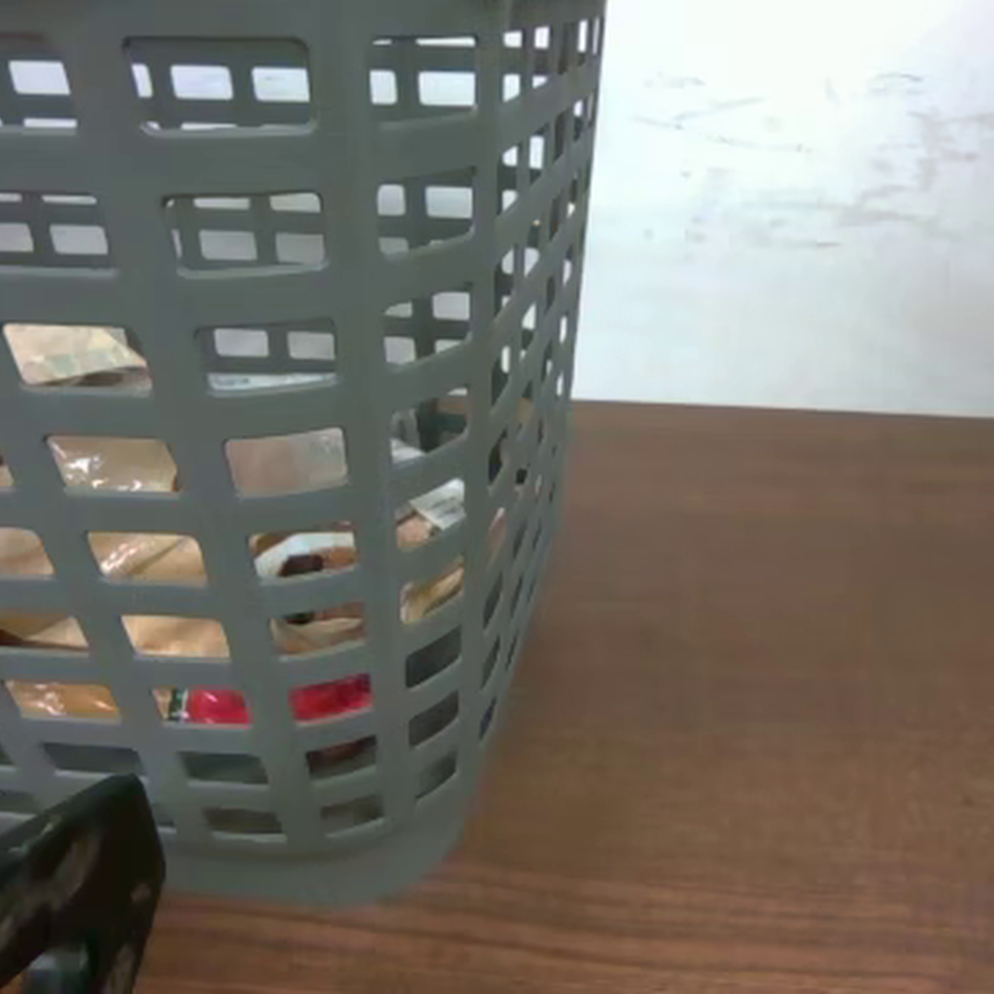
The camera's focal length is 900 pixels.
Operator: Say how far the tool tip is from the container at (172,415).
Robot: 12.6 cm
